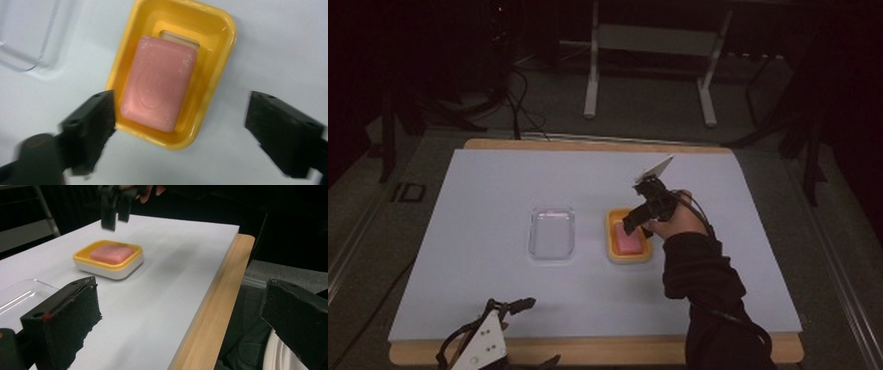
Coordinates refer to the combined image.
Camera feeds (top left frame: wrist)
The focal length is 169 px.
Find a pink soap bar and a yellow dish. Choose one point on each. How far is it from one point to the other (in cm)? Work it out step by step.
Pink soap bar: pixel (158, 89), depth ≈ 14.2 cm
Yellow dish: pixel (217, 49), depth ≈ 15.2 cm
Offset across the image ≈ 6.3 cm
Depth offset = 15.2 - 14.2 = 1.0 cm
Straight-line distance = sqrt(offset across the image^2 + depth offset^2) = sqrt(6.3^2 + 1.0^2) = 6.4 cm
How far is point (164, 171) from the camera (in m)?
0.190
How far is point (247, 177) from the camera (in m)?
0.178
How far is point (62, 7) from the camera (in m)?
0.193
